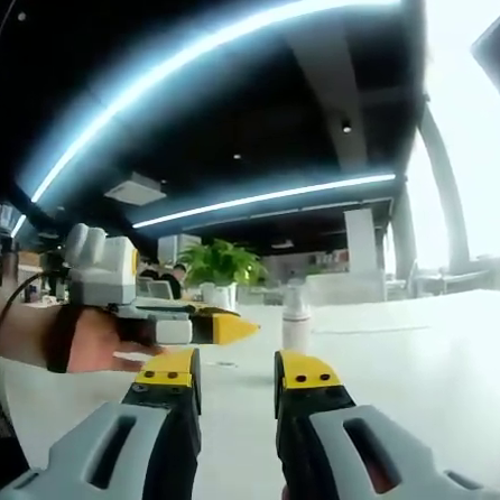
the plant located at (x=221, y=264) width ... 18.5cm
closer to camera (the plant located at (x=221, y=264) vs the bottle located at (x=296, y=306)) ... The bottle
